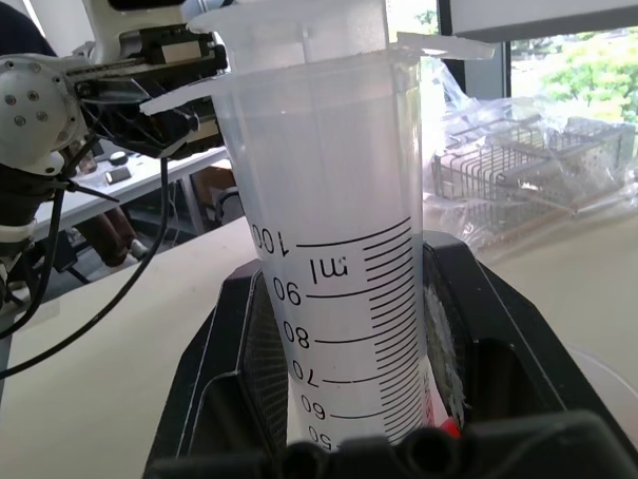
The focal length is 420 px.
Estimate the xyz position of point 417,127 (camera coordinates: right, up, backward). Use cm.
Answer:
(1.7, 2.0, -7.3)

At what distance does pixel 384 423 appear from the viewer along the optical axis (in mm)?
90

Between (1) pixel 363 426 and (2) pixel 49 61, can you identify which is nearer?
(1) pixel 363 426

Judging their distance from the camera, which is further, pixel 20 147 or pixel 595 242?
pixel 595 242

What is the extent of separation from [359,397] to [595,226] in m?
0.48

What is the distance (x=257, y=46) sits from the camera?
6.5 centimetres

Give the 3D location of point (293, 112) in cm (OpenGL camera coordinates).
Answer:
(-0.4, 2.0, -6.4)

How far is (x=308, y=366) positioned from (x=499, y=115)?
0.51 metres

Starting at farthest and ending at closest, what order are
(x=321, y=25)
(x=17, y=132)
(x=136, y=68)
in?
(x=17, y=132) → (x=136, y=68) → (x=321, y=25)

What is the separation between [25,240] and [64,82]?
12.7 centimetres

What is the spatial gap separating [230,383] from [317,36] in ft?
0.18

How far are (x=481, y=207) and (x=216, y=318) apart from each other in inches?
17.13

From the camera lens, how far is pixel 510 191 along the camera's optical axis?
17.65 inches

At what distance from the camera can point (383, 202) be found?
0.231 ft

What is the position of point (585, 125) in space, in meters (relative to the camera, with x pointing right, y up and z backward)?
(0.298, 0.128, -0.472)

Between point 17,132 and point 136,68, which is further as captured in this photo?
point 17,132

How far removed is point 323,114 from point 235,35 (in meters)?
0.02

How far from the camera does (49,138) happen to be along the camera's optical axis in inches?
9.61

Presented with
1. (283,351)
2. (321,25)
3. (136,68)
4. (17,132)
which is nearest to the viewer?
(321,25)

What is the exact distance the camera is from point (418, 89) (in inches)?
2.82

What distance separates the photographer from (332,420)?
0.294 ft

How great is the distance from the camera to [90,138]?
26.9 cm

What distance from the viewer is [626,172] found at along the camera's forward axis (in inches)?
18.88
